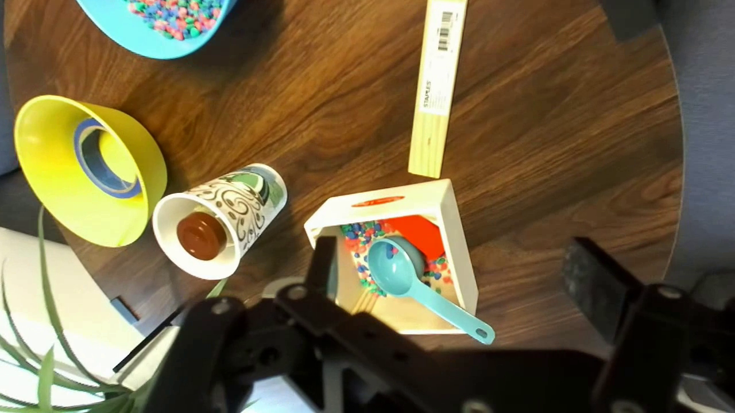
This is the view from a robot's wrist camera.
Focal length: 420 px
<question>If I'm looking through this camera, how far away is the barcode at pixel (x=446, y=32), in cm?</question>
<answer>34.1</answer>
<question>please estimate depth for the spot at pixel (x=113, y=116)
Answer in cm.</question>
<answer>44.4</answer>
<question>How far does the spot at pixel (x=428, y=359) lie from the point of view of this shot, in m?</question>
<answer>0.082</answer>
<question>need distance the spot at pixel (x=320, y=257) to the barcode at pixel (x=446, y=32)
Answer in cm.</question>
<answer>26.9</answer>
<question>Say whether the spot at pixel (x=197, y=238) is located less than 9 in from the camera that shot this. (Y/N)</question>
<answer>N.</answer>
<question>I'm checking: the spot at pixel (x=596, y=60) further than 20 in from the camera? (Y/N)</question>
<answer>N.</answer>
